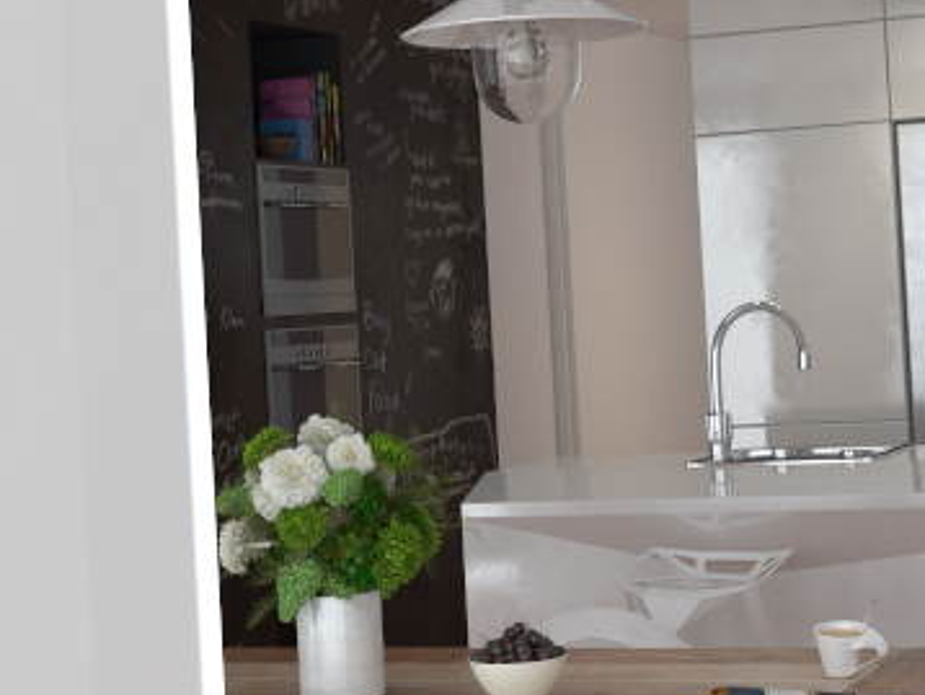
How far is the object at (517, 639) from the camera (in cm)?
339.0
